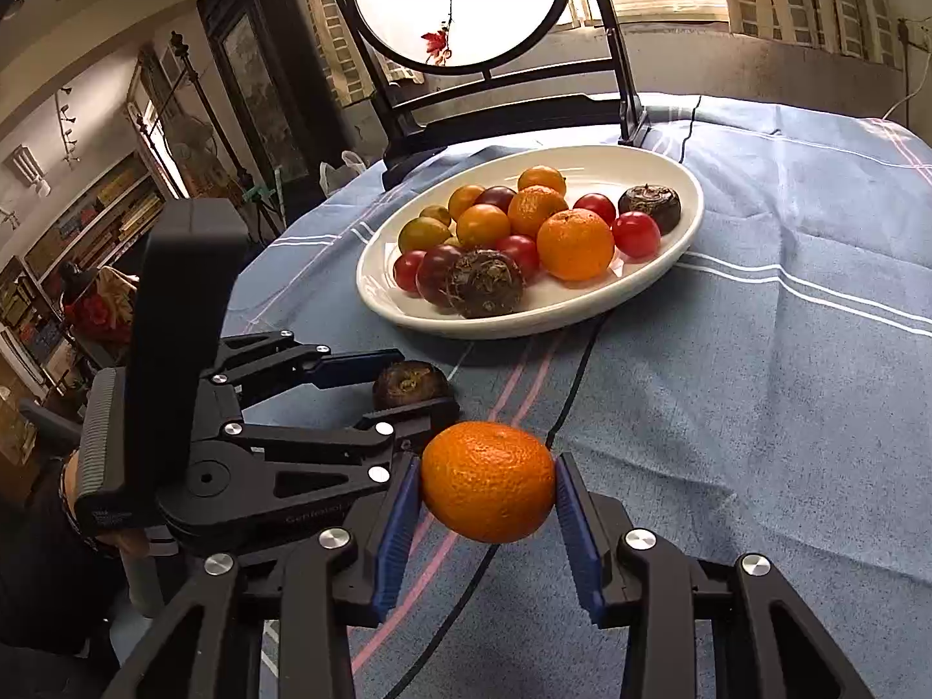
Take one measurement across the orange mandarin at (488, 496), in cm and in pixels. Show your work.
True size ~ 3.7 cm
Endpoints: (488, 421), (488, 543)
Apparent size = 543 - 421 = 122 px
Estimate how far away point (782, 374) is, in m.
0.151
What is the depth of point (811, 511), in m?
0.108
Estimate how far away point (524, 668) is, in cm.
10.9
